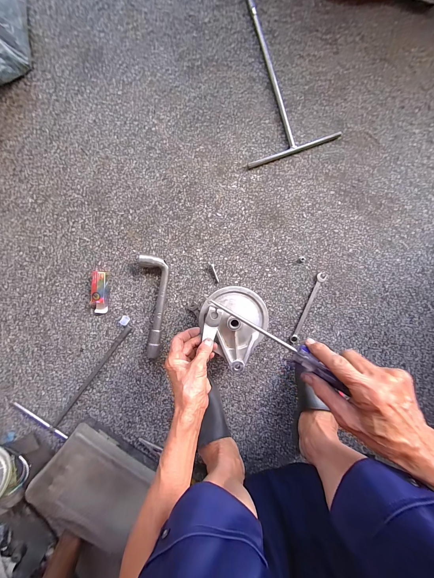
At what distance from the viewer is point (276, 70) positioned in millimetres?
441

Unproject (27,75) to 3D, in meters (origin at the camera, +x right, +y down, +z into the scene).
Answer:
(-0.366, -0.413, 0.441)

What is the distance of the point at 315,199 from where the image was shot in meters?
0.46

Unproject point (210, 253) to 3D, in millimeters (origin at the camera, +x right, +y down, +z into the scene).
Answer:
(-13, -73, 472)

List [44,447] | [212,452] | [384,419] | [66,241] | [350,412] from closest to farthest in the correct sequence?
[384,419] → [350,412] → [212,452] → [66,241] → [44,447]

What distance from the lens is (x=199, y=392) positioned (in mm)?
335

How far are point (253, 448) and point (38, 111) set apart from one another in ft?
2.76

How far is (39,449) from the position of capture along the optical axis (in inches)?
20.36

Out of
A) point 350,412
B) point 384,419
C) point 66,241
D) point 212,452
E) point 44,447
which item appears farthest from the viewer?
point 44,447

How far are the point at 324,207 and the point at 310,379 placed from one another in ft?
1.15

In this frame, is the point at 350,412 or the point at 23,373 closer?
the point at 350,412

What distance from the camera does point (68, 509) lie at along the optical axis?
476mm

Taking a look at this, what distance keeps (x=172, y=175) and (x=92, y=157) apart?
0.16 m

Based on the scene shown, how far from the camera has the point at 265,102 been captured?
447 millimetres

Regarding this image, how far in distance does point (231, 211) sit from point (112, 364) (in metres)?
0.41

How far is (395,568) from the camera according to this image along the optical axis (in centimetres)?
18.3

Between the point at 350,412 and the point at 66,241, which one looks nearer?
the point at 350,412

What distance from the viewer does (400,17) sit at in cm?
43.5

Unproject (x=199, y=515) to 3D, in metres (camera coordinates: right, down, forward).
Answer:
(-0.017, 0.220, 0.222)

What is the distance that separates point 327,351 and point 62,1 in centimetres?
76.3

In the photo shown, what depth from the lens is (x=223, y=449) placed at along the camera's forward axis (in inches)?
16.48

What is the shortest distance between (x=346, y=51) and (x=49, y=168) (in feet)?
2.05
